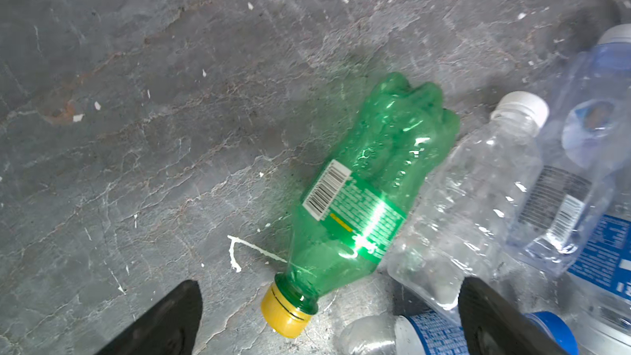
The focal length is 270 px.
1. In the camera image, the blue cap at (546, 320) is absent from which side of the green bottle at (351, 210): right or left?
Left.
2. If this photo were mirrored by mistake, on which side of the blue cap at (546, 320) would the green bottle at (351, 210) appear, right or left?
Right.
